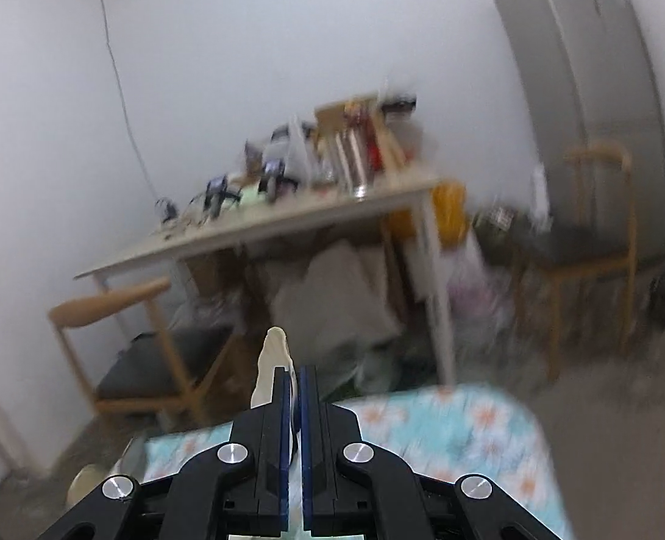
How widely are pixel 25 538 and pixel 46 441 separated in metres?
0.500

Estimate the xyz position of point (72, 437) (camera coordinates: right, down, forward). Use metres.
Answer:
(-1.176, 0.758, 1.278)

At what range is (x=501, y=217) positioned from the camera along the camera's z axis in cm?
180.1

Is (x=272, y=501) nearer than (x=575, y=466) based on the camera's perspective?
Yes

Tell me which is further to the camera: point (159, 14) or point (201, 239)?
point (159, 14)

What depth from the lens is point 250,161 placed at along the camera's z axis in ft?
5.970

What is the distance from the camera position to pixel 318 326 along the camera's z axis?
4.798 ft

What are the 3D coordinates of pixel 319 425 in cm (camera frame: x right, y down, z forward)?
(-0.3, 3.8, 8.6)

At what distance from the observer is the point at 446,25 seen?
1.791 m

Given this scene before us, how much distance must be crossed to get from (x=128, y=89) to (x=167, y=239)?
1.688m

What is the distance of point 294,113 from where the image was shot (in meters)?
2.060

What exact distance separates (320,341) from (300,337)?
0.085 m

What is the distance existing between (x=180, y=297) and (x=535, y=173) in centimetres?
204.6

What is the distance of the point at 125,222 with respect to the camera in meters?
2.028

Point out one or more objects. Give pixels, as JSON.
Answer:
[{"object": "cream plastic utensil", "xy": [270, 360]}]

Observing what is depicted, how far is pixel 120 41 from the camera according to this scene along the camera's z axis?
197.9 cm

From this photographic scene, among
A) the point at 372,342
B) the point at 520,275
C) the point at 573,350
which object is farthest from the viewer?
the point at 372,342

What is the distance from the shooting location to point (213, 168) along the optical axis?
7.251 ft
